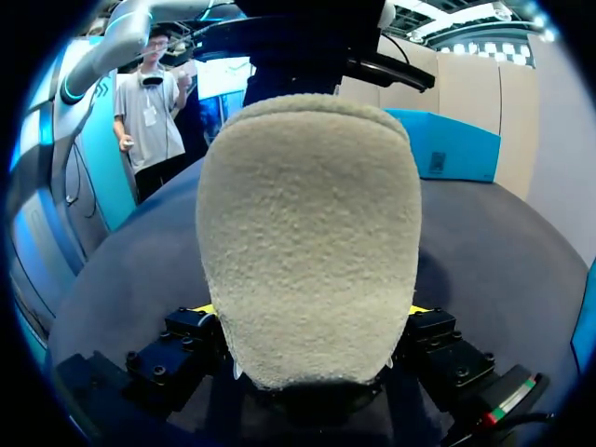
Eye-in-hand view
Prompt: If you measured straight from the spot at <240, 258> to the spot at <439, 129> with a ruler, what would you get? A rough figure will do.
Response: approx. 42 centimetres

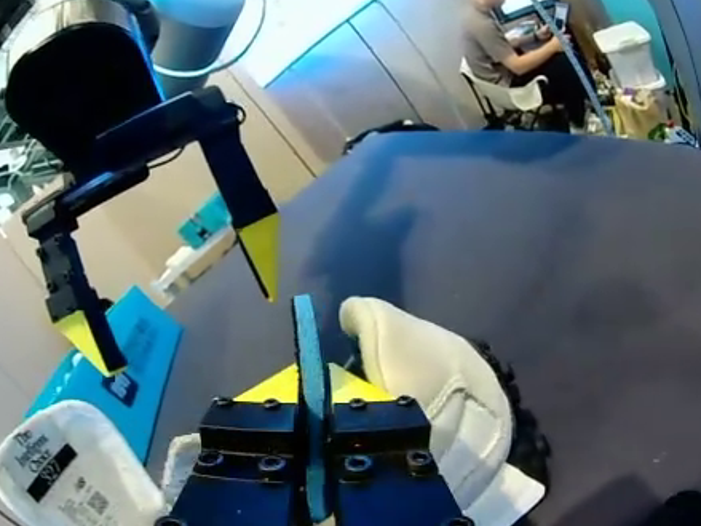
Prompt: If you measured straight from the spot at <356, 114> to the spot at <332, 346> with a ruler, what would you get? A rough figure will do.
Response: approx. 198 centimetres

